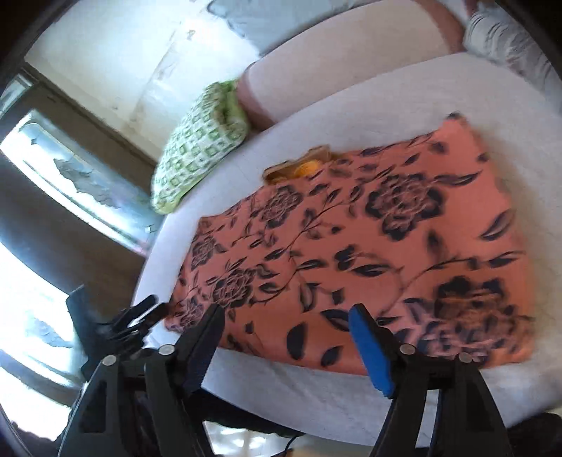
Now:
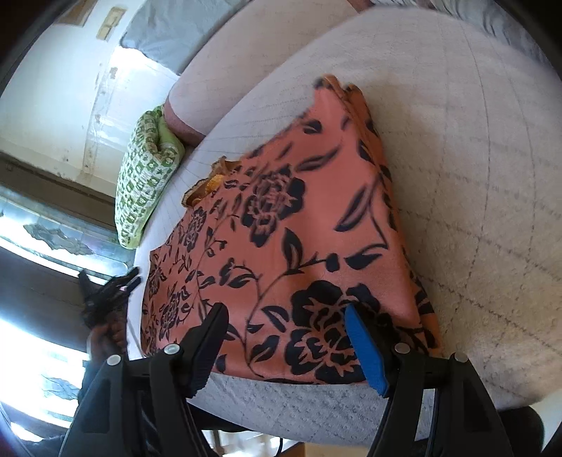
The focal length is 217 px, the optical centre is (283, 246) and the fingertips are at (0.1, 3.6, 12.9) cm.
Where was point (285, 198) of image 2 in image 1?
[424, 202]
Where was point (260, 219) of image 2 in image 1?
[394, 216]
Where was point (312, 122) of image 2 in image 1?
[442, 144]
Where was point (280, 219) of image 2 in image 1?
[419, 220]
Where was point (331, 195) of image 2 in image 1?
[473, 210]
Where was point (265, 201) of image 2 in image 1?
[399, 200]
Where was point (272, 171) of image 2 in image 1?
[401, 175]
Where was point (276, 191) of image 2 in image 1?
[411, 194]
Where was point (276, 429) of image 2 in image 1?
[352, 431]
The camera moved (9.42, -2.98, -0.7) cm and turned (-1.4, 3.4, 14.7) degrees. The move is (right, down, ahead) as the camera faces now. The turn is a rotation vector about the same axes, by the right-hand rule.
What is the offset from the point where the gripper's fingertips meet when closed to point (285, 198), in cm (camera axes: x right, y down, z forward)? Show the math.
In image 1: (424, 202)
Lens distortion: too large to triangulate
Estimated depth: about 16.7 cm
Right of the camera = (x - centre x) * depth / focal length = (285 - 283) * 16.7 / 217 = 0.2 cm
Down from the camera = (y - centre y) * depth / focal length = (198 - 246) * 16.7 / 217 = -3.7 cm
Offset = (right, down, depth) - fingertips = (0.2, -3.7, 16.7) - (0.1, 3.6, 12.9) = (0.1, -7.3, 3.8) cm
If I closed now, would that point be between the fingertips? no
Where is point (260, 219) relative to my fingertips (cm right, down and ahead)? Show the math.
In image 1: (394, 216)
Lens distortion: too large to triangulate
Estimated depth: about 18.2 cm
Right of the camera = (x - centre x) * depth / focal length = (260 - 283) * 18.2 / 217 = -1.9 cm
Down from the camera = (y - centre y) * depth / focal length = (219 - 246) * 18.2 / 217 = -2.3 cm
Offset = (right, down, depth) - fingertips = (-1.9, -2.3, 18.2) - (0.1, 3.6, 12.9) = (-2.0, -5.9, 5.3) cm
If I closed now, would that point be between the fingertips? no
